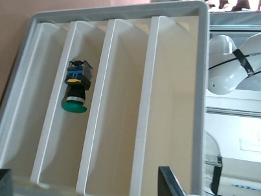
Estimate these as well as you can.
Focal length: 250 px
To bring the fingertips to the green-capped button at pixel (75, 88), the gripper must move 3.1 cm left, 2.9 cm up and 22.5 cm forward.
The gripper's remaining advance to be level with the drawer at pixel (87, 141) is 15.0 cm.
